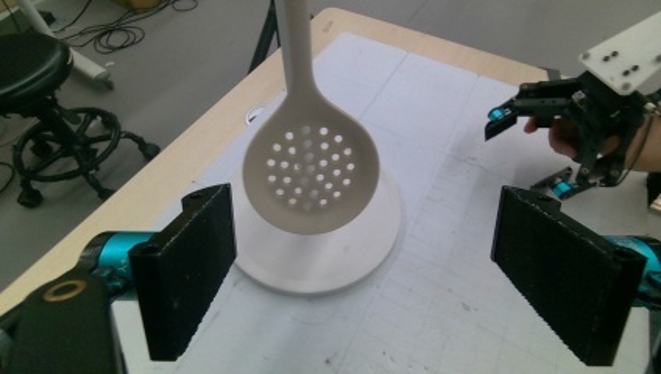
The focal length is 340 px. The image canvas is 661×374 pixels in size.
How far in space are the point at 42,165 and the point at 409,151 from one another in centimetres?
121.1

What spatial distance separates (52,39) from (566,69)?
6.363 feet

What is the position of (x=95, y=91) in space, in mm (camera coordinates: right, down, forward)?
(-1025, -419, 1464)

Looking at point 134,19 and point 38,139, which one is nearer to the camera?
point 38,139

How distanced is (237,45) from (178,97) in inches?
16.87

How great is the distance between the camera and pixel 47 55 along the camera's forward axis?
89.4cm

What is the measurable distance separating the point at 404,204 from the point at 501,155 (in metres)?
0.164

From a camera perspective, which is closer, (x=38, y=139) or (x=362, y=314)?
(x=362, y=314)

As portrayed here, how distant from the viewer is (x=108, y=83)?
1.454 meters

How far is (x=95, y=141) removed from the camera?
1.149m

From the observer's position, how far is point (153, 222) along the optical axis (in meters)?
0.387

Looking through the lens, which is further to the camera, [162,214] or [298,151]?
[162,214]

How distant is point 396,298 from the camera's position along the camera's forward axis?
0.341 m

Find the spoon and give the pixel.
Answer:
(312,170)

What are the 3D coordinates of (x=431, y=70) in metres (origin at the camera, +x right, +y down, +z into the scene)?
(0.166, -0.193, 0.560)

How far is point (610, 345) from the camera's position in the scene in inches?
2.73

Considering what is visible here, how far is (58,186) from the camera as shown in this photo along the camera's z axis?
1192 mm

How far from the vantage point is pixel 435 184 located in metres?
0.427
